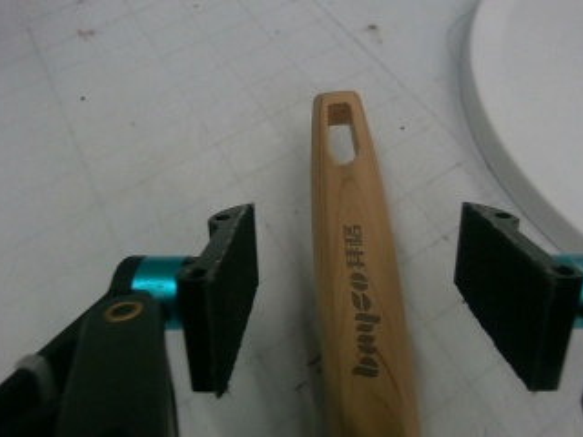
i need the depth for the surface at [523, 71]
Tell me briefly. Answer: It's roughly 14.5 centimetres from the lens.
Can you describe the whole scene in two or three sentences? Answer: A wooden handle with a slot near its end lies on a scuffed white surface, between the two black jaws of a gripper. Part of a round white object shows at the upper right. Shiny teal-blue metal parts are visible on the gripper at both sides.
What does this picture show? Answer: It shows a close-up of a wooden handle lying on a white surface between two black gripper jaws, with the edge of a white round object nearby.
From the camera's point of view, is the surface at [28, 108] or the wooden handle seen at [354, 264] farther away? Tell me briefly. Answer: The farther one is the surface at [28, 108].
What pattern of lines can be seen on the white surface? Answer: Thin, faint lines form a grid across it.
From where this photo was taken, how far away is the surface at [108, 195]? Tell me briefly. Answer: Roughly 15.2 centimetres from the viewpoint.
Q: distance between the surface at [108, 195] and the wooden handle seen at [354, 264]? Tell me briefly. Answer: approx 9.9 centimetres
